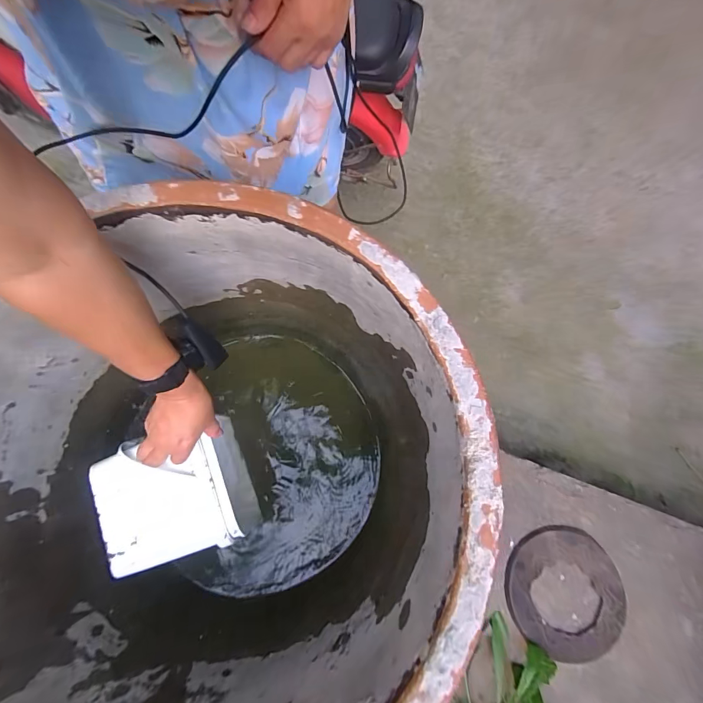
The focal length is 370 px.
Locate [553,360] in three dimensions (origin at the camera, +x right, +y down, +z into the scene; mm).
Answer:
(626, 28, 1137)

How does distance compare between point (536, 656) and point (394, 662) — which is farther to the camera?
point (536, 656)

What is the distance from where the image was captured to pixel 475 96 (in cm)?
137.8

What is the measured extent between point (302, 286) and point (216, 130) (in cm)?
22.8

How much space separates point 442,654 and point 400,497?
248 mm

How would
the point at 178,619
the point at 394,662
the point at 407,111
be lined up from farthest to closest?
1. the point at 407,111
2. the point at 178,619
3. the point at 394,662

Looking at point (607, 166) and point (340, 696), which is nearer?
point (340, 696)

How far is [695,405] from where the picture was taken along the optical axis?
3.275 feet

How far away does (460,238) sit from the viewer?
1197 mm

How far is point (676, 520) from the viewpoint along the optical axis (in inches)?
30.68

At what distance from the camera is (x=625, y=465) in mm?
1022

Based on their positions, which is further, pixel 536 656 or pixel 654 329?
pixel 654 329

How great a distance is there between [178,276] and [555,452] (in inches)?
40.46

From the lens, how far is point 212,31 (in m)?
0.354

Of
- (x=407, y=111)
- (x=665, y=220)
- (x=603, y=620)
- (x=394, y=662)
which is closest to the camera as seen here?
(x=394, y=662)

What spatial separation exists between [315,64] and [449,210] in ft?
3.053

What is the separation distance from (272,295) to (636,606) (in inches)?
35.52

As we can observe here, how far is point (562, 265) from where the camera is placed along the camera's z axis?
3.952 ft

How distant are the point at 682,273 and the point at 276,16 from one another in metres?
1.397

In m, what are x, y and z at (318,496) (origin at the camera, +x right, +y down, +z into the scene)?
(-0.062, 0.270, 0.683)

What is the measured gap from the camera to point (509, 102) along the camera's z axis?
1380 mm

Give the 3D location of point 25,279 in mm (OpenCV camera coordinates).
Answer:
(-235, -52, 264)

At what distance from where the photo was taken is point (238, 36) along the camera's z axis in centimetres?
37.0
